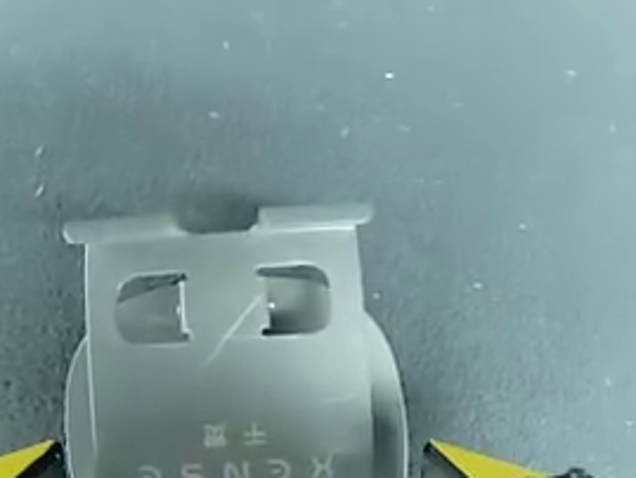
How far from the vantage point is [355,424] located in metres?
0.100

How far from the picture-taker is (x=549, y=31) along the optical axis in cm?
15.7

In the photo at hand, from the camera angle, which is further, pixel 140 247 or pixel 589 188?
pixel 589 188

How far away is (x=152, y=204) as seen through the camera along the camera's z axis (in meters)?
0.122

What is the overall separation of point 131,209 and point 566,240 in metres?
0.126

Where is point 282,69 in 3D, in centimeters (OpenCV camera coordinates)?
(-0.9, -4.8, 13.6)

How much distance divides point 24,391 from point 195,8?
12.0 cm

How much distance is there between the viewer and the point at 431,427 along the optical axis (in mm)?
122

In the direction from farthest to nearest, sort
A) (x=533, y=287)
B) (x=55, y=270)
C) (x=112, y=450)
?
1. (x=533, y=287)
2. (x=55, y=270)
3. (x=112, y=450)

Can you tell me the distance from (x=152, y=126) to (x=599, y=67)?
0.158 metres

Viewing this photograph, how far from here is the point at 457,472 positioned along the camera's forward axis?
0.293ft

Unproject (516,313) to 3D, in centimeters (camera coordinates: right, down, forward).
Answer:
(5.7, 2.0, 13.2)

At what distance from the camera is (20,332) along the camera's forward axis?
110 millimetres

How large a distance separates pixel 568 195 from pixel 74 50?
157 mm

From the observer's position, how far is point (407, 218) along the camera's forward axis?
13.3 cm

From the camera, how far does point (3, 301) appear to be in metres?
0.110

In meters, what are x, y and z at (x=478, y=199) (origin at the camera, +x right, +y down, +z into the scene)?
(0.046, -0.012, 0.137)

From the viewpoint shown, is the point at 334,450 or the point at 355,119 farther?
the point at 355,119

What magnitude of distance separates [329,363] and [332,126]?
65 mm

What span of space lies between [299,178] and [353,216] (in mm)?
26

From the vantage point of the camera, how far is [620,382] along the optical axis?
13.5 centimetres

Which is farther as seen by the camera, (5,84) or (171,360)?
(5,84)

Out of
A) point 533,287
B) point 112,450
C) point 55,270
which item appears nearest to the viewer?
point 112,450
